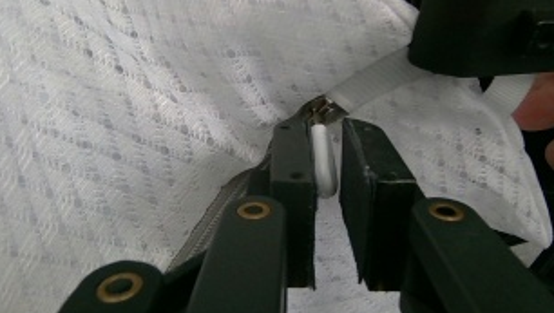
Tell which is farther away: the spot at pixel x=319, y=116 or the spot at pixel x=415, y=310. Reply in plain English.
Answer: The spot at pixel x=319, y=116 lies farther out.
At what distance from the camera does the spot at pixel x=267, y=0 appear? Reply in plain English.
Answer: About 4.5 inches.
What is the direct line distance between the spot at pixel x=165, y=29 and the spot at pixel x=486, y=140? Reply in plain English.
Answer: Straight line: 4.2 inches.
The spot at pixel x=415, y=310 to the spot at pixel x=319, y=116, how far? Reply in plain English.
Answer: approx 2.7 inches
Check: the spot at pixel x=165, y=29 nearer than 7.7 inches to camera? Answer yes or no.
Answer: yes
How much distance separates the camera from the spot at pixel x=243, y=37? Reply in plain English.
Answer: Depth: 4.8 inches.
